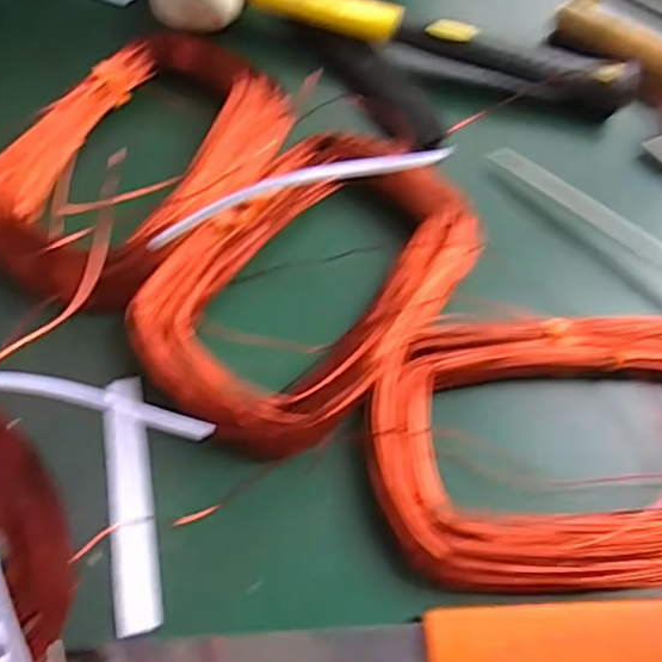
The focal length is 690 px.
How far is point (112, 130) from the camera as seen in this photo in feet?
1.28

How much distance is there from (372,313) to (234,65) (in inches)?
6.69

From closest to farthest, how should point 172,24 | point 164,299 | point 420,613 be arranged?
point 420,613, point 164,299, point 172,24

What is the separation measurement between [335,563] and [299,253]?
0.15 meters

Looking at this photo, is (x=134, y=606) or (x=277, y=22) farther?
(x=277, y=22)

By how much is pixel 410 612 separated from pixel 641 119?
0.973ft

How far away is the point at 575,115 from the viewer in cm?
40.8

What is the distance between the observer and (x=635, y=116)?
0.40 meters

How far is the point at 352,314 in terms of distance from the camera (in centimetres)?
34.5

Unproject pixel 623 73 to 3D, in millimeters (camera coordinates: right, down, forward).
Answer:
(164, -145, 389)

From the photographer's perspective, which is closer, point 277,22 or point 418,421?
point 418,421

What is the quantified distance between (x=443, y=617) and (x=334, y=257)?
17.5 cm

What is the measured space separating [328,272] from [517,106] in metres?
0.16

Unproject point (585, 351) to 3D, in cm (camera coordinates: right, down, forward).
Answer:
(11.8, 0.9, 33.0)

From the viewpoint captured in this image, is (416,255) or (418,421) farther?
(416,255)

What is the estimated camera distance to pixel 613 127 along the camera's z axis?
15.96 inches

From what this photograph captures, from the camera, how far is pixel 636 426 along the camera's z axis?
0.33 metres

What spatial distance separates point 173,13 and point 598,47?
260 mm

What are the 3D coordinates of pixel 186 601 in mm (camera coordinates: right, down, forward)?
(-61, 114, 298)

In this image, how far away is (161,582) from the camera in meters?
0.30

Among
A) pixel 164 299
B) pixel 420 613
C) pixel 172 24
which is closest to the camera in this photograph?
pixel 420 613

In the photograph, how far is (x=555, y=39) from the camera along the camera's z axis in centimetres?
43.7

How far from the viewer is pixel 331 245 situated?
1.192 feet
